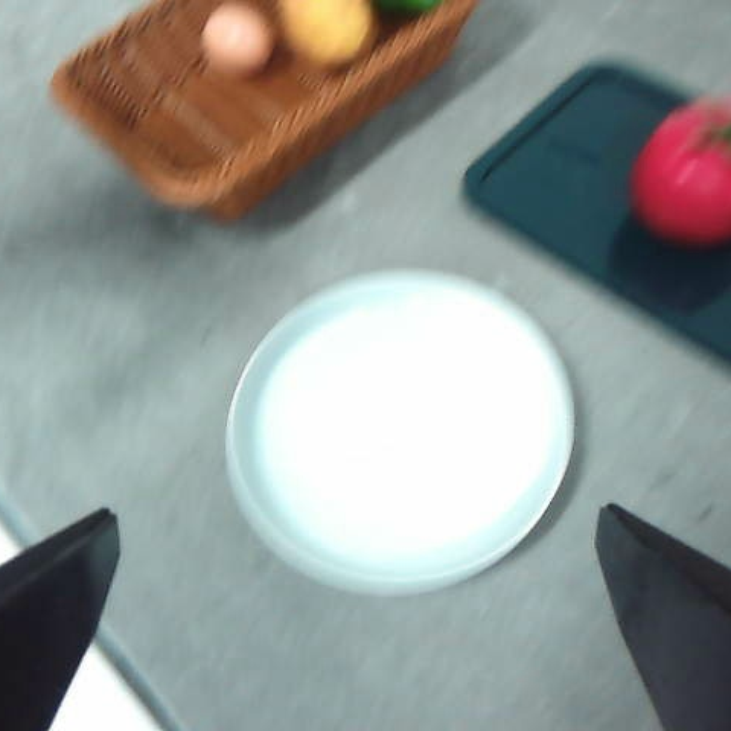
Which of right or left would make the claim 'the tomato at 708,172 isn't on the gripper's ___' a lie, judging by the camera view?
right

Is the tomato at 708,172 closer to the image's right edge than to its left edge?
yes

